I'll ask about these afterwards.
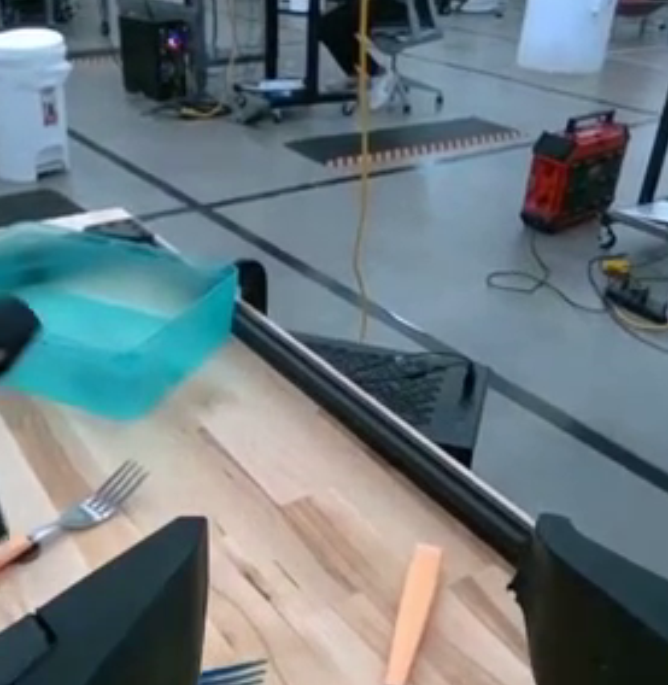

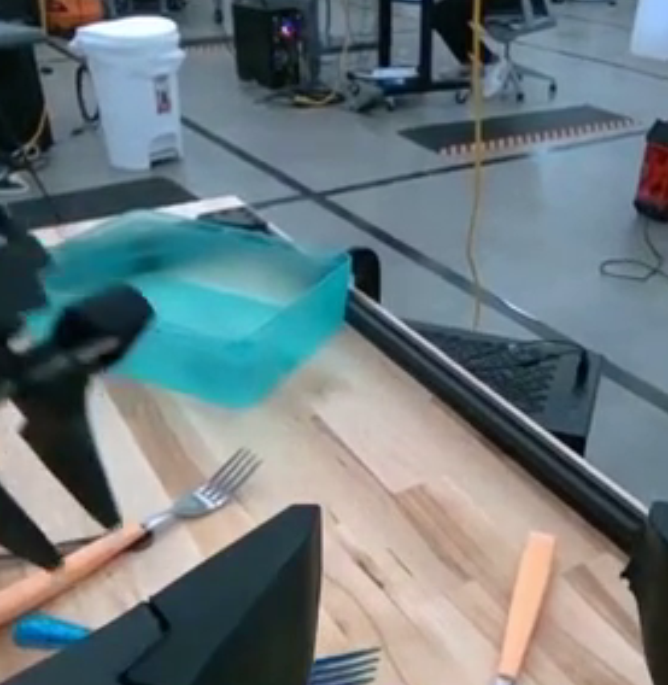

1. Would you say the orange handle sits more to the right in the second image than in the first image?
yes
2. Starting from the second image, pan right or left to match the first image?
right
